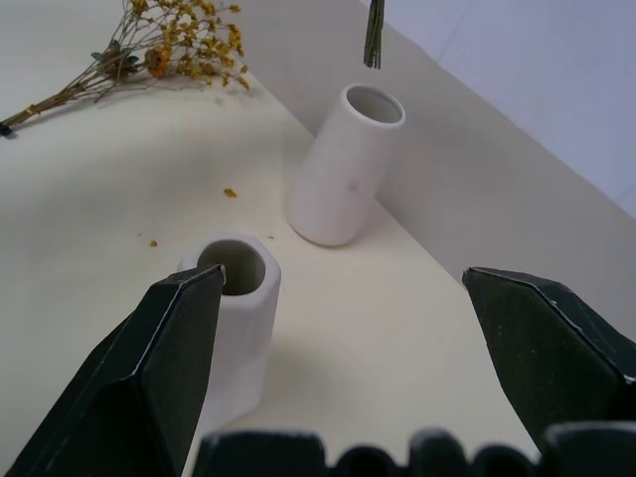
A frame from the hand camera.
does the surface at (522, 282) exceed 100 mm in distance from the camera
No
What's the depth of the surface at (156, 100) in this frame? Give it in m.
The camera is 0.442 m from the surface at (156, 100).
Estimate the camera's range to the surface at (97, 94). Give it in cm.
41.8 cm or so.
